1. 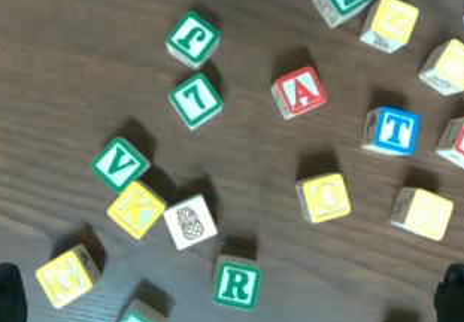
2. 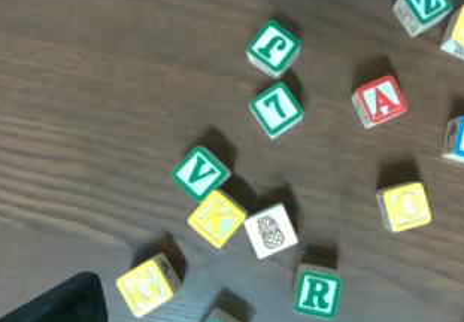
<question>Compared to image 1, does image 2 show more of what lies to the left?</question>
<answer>yes</answer>
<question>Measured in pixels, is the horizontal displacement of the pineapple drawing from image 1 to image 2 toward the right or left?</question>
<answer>right</answer>
